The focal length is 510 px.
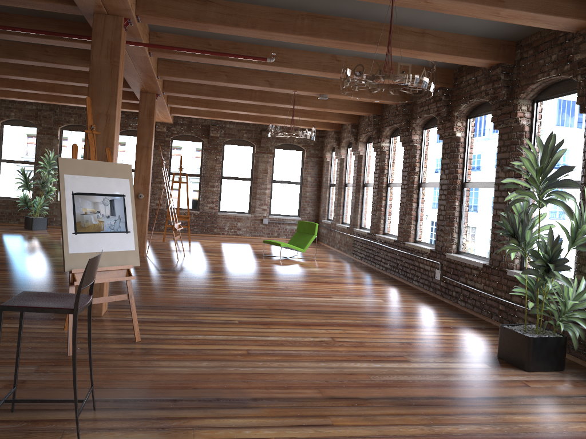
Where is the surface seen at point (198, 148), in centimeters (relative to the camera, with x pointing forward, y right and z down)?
(1460, -273, -136)

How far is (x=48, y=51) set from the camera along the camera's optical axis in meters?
7.77

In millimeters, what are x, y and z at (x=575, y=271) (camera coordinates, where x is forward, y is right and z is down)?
(4945, 2760, 739)

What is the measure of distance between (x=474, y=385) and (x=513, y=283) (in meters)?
2.20

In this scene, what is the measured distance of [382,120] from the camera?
10239 mm

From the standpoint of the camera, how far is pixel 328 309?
6256mm

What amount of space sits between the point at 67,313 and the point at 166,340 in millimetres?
2001

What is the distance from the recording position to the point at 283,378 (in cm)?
384

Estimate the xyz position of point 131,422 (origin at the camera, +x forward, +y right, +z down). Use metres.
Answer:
(2.96, -0.94, 1.32)

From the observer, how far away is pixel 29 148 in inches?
541

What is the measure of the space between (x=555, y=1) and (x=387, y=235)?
20.2 feet

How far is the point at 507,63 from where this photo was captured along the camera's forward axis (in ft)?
19.7

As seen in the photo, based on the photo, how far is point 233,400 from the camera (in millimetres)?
3363

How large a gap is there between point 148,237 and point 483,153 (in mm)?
8853

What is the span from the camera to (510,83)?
6029 millimetres

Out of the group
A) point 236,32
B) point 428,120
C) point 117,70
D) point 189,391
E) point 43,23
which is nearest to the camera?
point 189,391

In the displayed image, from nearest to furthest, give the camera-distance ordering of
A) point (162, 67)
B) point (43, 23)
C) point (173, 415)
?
point (173, 415), point (43, 23), point (162, 67)

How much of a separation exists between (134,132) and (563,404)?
12.8 meters

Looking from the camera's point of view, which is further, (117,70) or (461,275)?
(461,275)

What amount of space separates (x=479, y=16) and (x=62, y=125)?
12060mm

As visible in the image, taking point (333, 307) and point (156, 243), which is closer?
point (333, 307)

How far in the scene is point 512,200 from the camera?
4675 mm

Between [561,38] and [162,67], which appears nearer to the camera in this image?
[561,38]
